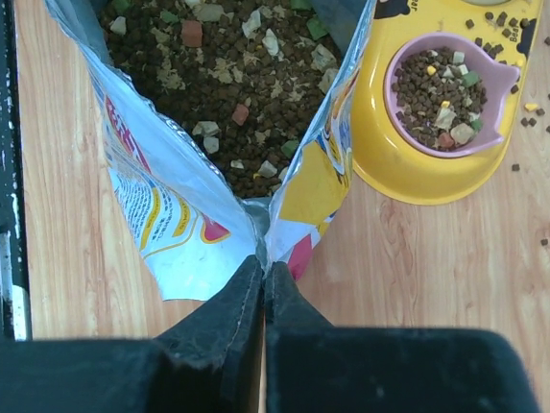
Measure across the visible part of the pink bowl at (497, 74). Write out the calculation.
Real span ≈ 12.2 cm
Edge pixels: (432, 154), (461, 37)
Span in pixels = sqrt((461 - 432)^2 + (154 - 37)^2) = 121 px
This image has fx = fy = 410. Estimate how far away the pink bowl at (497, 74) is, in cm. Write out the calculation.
Distance = focal length * real span / span in pixels = 410 * 12.2 / 121 = 41.3 cm
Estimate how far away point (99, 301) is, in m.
0.39
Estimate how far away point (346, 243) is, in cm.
43.3
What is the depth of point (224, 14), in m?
0.28
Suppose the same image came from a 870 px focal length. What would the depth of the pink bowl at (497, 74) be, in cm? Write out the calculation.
Distance = focal length * real span / span in pixels = 870 * 12.2 / 121 = 87.7 cm
